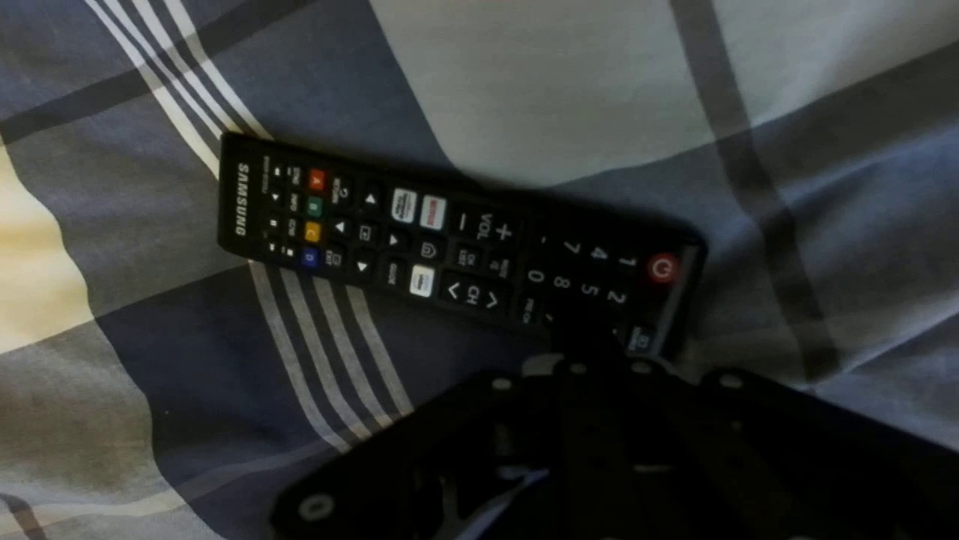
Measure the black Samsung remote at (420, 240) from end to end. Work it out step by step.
Actual span ~ 16.1 cm
Endpoints: (220, 197), (687, 298)
Span in the image = sqrt((687 - 220)**2 + (298 - 197)**2) = 478 px
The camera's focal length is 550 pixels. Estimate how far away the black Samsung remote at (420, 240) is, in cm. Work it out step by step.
Depth = focal length * actual span / span in the image = 550 * 16.1 / 478 = 18.5 cm
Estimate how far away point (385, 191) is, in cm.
17.8
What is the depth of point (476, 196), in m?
0.17
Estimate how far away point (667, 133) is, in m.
0.15
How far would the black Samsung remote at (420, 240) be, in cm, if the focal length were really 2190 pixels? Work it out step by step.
Depth = focal length * actual span / span in the image = 2190 * 16.1 / 478 = 73.8 cm
